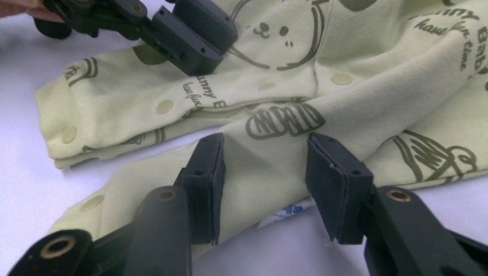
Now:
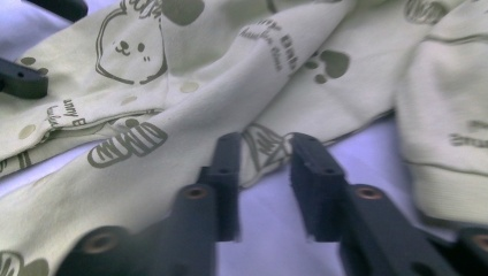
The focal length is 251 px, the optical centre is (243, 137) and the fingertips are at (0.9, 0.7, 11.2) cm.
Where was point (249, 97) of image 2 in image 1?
[421, 95]
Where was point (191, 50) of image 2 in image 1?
[353, 39]
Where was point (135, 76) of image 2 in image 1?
[272, 61]
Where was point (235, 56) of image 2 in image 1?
[407, 51]
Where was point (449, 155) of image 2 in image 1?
out of view
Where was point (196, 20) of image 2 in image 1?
[371, 6]
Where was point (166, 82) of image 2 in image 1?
[311, 71]
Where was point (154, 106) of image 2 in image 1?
[302, 94]
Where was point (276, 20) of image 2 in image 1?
[470, 9]
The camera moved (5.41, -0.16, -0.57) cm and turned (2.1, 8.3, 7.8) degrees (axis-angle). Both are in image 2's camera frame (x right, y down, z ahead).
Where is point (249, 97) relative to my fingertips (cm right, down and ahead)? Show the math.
Same point in image 1: (421, 95)
Lens distortion: small
With the camera's turn undone = (421, 95) rotated by (-2.1, -8.3, -7.8) degrees = (364, 88)
Parallax in x = 364 - 249 = 115 px
Pixels from centre = 364 - 243 = 121 px
Depth = (focal length * move right - pixels from centre * move ahead) / parallax = (251 * 5.41 - 121 * (-0.57)) / 115 = (1357.91 - (-68.97)) / 115 = 1426.88 / 115 = 12.4 cm
Right of the camera = (x - centre x) * depth / focal length = (249 - 243) * 12.4 / 251 = 0.3 cm
Down from the camera = (y - centre y) * depth / focal length = (97 - 137) * 12.4 / 251 = -2.0 cm
From the fingertips = (right, down, depth) - fingertips = (0.3, -2.0, 12.4) - (0.9, 0.7, 11.2) = (-0.6, -2.7, 1.2) cm
Would the fingertips close on that exact spot? no
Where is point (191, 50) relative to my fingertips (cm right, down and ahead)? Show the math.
Same point in image 1: (353, 39)
Lens distortion: small
With the camera's turn undone = (353, 39) rotated by (-2.1, -8.3, -7.8) degrees = (298, 43)
Parallax in x = 298 - 191 = 107 px
Pixels from centre = 298 - 243 = 55 px
Depth = (focal length * move right - pixels from centre * move ahead) / parallax = (251 * 5.41 - 55 * (-0.57)) / 107 = (1357.91 - (-31.35)) / 107 = 1389.26 / 107 = 13.0 cm
Right of the camera = (x - centre x) * depth / focal length = (191 - 243) * 13.0 / 251 = -2.7 cm
Down from the camera = (y - centre y) * depth / focal length = (50 - 137) * 13.0 / 251 = -4.5 cm
From the fingertips = (right, down, depth) - fingertips = (-2.7, -4.5, 13.0) - (0.9, 0.7, 11.2) = (-3.6, -5.2, 1.8) cm
Would the fingertips close on that exact spot? no
